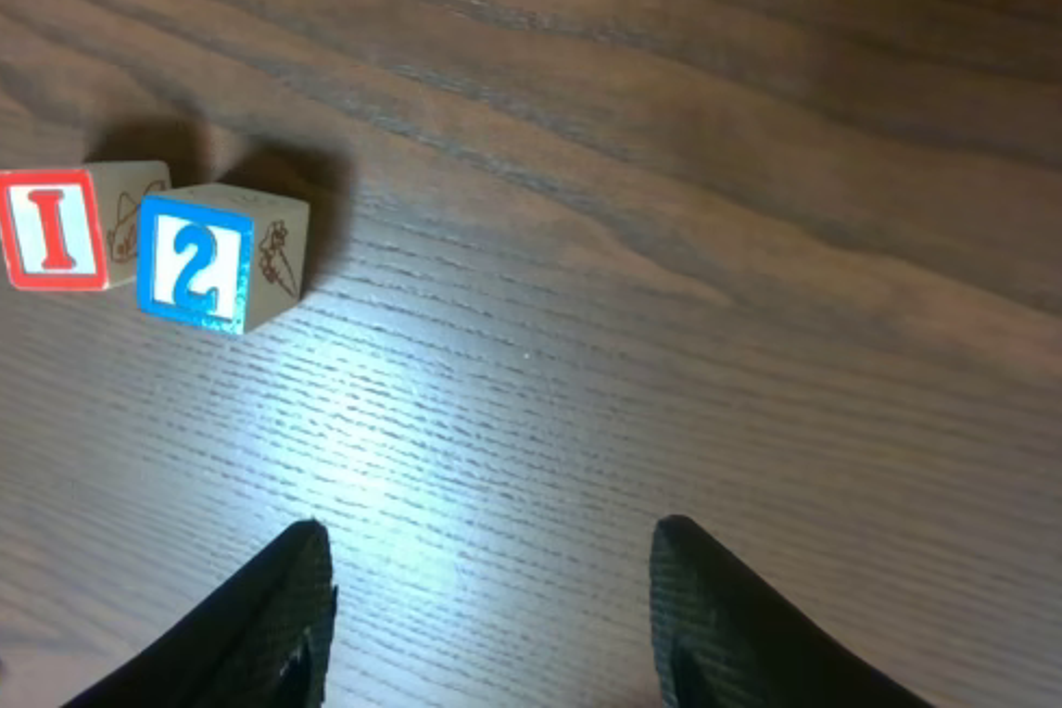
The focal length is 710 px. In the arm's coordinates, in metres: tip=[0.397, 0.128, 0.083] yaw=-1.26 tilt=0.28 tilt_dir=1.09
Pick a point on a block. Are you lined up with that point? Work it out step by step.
Block: at (66, 209)
Going straight down, the gripper lands at: (554, 365)
Error right in the image ~ -0.116 m
Error up in the image ~ 0.040 m
Image right, in the arm's axes = (cos(yaw), sin(yaw)) = (cos(-1.26), sin(-1.26)) = (0.306, -0.952)
Image up, in the arm's axes = (-sin(yaw), cos(yaw)) = (0.952, 0.306)
Move = error right * image right + error up * image up = -0.116 * (0.306, -0.952) + 0.040 * (0.952, 0.306) = (0.003, 0.123) m
Target = tip + move = (0.397, 0.128) + (0.003, 0.123) = (0.400, 0.251) m
Distance to move = sqrt(0.003**2 + 0.123**2) = 0.123 m
Lined up (within 0.02 m)? 0.123 >= 0.02, so no
